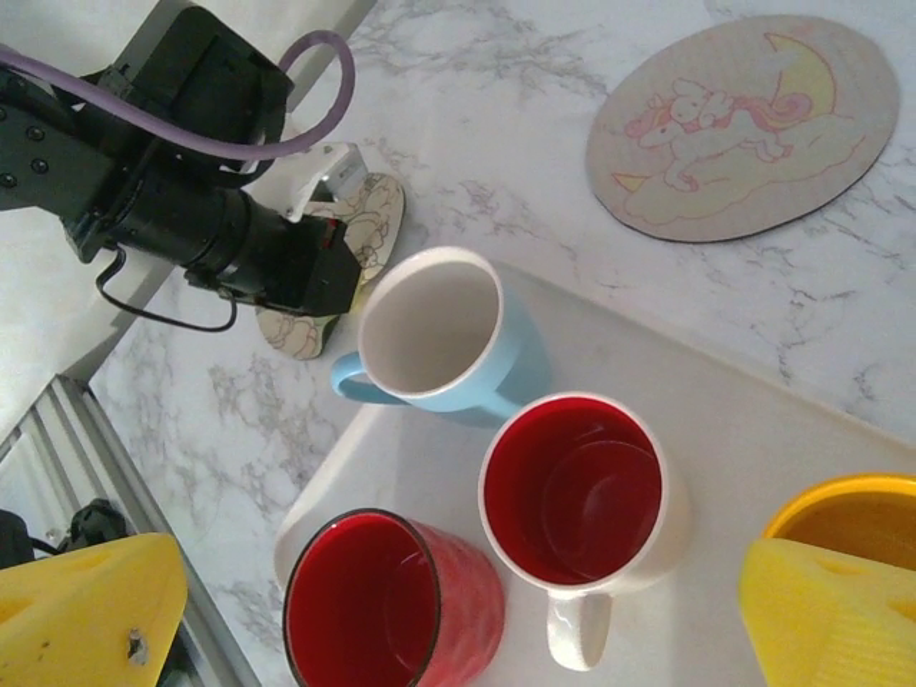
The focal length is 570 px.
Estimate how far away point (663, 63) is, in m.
0.407
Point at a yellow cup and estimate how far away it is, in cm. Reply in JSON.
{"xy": [860, 515], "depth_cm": 22.4}
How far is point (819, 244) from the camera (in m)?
0.309
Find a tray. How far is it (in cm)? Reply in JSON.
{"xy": [749, 442], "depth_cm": 28.5}
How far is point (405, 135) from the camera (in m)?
0.515
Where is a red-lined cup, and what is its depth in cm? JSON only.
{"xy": [395, 604], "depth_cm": 33.0}
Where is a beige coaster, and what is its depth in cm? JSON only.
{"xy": [742, 128], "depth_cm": 35.7}
